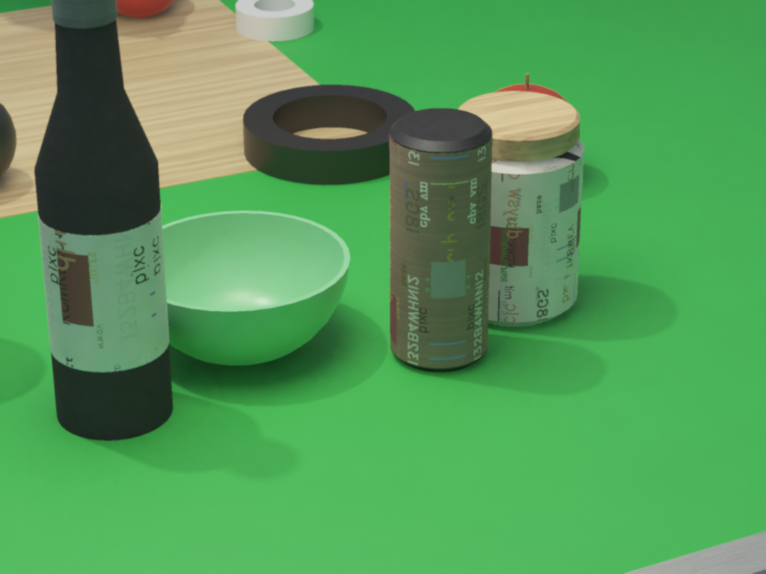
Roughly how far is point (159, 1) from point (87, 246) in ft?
2.045

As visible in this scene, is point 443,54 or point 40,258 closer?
point 40,258

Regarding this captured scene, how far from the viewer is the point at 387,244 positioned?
1197 millimetres

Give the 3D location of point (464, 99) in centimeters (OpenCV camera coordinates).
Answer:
(5.8, -13.4, 140.6)

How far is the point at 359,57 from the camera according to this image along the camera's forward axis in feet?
4.856

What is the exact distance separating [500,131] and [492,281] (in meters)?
0.086

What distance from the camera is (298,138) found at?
50.41 inches

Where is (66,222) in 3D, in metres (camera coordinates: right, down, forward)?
(-0.151, -0.031, 0.945)

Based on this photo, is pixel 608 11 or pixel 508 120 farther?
pixel 608 11

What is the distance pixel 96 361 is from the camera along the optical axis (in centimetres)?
97.7

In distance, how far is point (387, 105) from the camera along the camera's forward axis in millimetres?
1330

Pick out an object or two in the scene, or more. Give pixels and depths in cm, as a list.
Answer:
- can (440,238): 101.8 cm
- bowl (250,278): 112.1 cm

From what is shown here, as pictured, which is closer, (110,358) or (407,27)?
(110,358)

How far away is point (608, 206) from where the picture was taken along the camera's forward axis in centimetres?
124.5

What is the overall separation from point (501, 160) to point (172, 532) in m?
0.278

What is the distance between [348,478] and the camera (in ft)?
3.170

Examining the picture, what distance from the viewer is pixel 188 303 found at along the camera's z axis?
43.56 inches

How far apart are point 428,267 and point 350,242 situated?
7.08 inches
